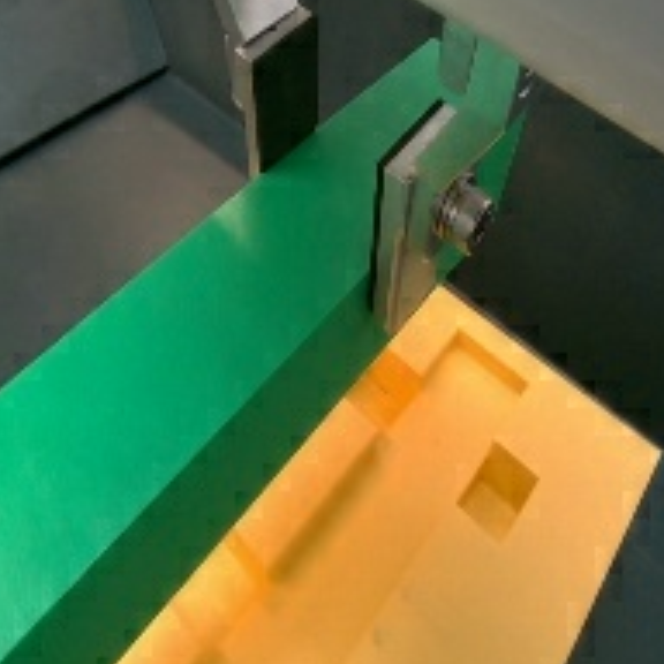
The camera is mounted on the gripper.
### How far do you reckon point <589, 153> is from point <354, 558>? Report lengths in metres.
0.200

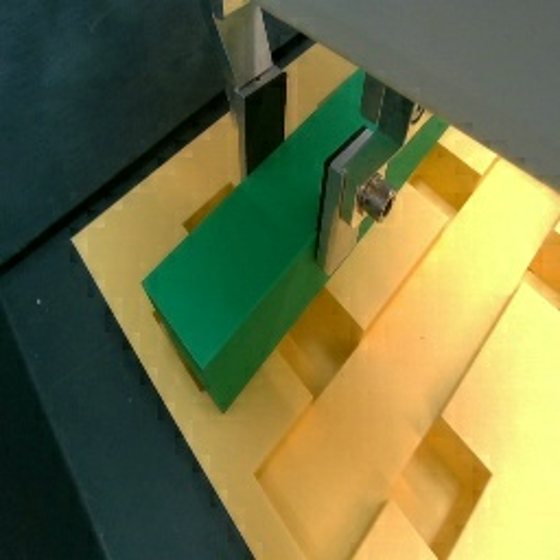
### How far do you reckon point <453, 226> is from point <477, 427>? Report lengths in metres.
0.084

